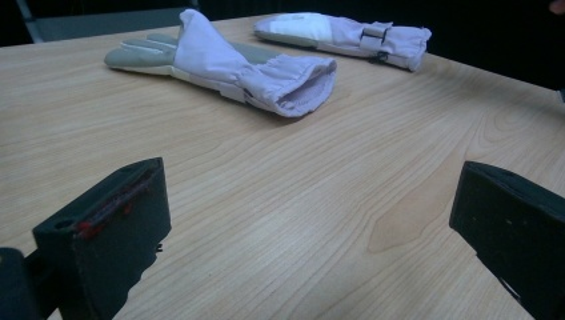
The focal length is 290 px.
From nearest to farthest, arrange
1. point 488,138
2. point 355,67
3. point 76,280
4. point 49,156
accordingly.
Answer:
point 76,280 < point 49,156 < point 488,138 < point 355,67

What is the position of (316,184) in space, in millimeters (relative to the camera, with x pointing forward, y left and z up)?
(193, -22, -16)

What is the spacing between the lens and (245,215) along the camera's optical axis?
167mm

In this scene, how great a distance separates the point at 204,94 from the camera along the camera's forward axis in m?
0.289

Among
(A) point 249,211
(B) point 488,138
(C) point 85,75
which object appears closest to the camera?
(A) point 249,211

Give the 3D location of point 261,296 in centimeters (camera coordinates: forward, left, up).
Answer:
(13.0, 0.9, -6.2)

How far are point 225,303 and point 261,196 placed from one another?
0.068 metres

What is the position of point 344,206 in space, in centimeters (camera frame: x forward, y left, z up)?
(17.8, -3.8, -2.8)

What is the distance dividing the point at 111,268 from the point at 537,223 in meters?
0.093

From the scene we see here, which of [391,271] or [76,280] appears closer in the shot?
[76,280]

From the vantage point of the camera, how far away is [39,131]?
0.725 feet

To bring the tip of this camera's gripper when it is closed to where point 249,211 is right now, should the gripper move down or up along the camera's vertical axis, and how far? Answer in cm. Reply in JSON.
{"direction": "down", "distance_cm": 2.3}

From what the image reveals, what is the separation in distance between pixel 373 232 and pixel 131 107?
229 millimetres

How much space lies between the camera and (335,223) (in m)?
0.167

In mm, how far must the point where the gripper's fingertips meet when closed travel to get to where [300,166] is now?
94

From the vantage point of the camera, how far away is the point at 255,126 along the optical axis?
0.246 meters

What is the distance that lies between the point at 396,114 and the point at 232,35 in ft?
0.994

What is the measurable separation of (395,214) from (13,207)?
0.220 m

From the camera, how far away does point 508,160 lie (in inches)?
8.94

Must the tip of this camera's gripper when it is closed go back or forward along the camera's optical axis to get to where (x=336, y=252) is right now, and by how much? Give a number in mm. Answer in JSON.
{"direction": "forward", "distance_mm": 38}

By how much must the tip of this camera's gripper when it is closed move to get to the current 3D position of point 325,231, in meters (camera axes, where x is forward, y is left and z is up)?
(0.049, -0.015, -0.032)

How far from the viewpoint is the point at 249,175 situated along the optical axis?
0.643ft

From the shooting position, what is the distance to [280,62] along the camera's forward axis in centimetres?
29.0

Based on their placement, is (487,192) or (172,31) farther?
(172,31)

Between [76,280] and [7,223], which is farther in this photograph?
[7,223]

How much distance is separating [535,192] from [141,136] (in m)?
0.232

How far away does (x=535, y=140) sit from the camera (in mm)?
253
